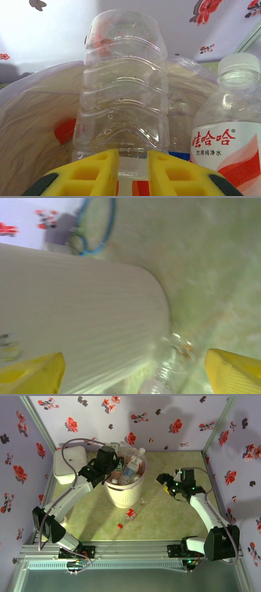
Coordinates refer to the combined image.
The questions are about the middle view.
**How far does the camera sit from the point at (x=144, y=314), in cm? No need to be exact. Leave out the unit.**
24

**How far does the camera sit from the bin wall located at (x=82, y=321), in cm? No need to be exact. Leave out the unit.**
17

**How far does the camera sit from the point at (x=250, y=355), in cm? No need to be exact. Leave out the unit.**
19

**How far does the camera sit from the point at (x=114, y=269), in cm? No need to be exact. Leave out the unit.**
24

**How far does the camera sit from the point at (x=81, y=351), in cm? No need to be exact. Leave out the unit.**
17

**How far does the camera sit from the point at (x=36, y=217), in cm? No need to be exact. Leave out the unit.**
55

